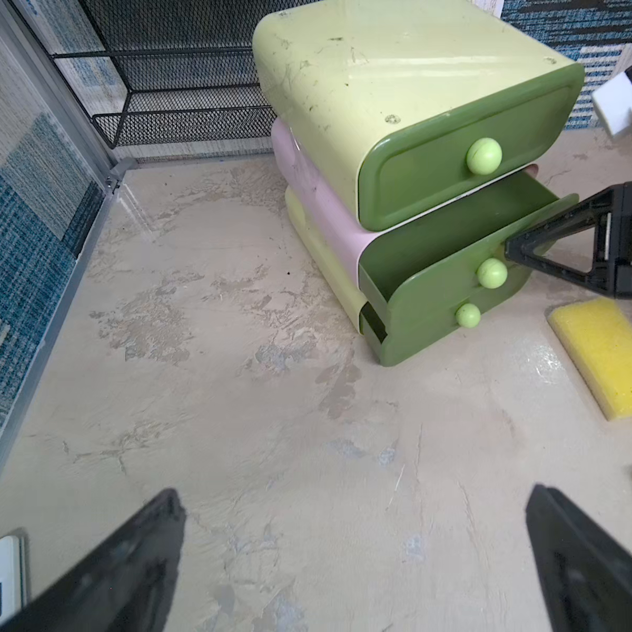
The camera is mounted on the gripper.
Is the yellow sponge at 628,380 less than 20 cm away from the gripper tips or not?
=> No
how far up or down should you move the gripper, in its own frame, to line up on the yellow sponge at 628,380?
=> Down 12.4 cm
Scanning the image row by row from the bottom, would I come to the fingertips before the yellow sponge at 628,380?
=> Yes
